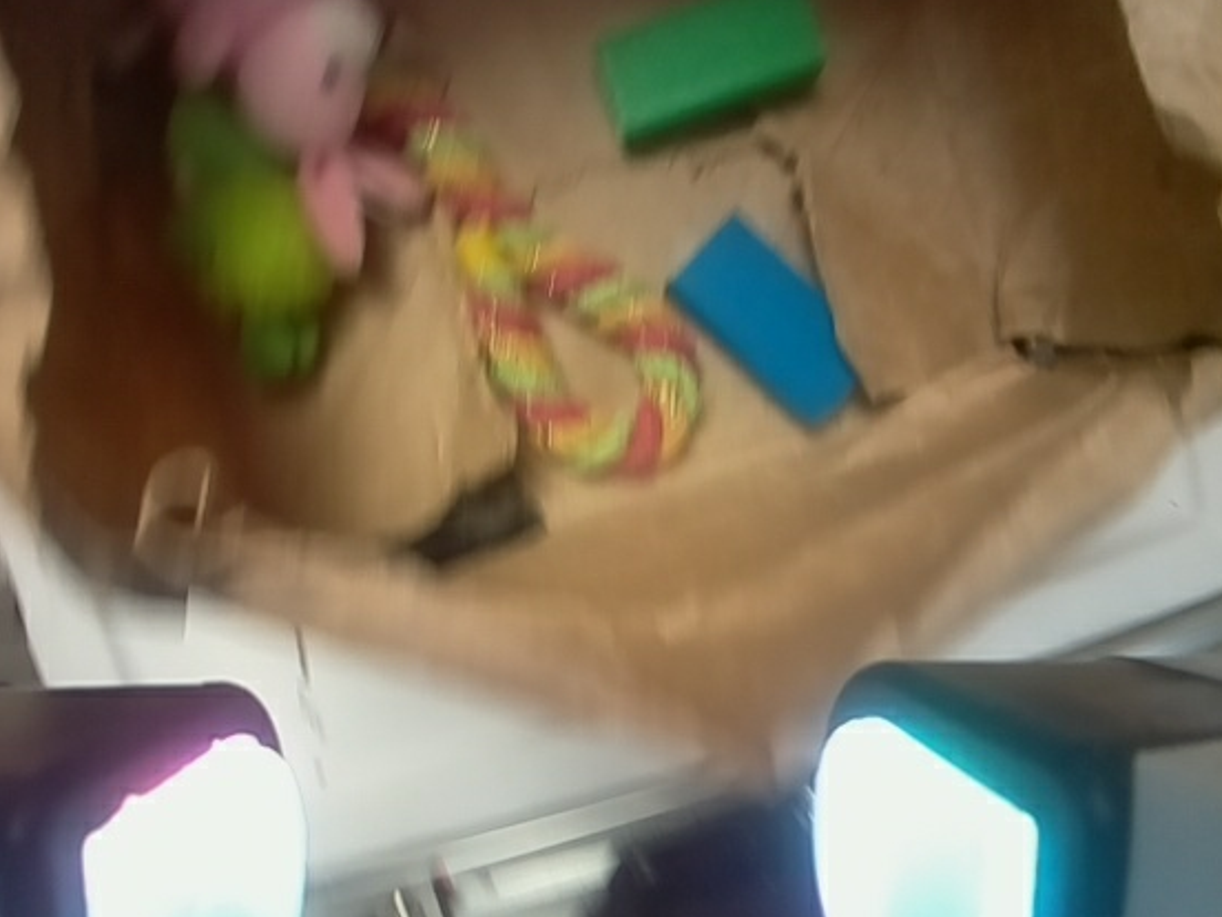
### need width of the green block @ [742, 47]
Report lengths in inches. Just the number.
1.3

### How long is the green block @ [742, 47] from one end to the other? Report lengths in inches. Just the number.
2.5

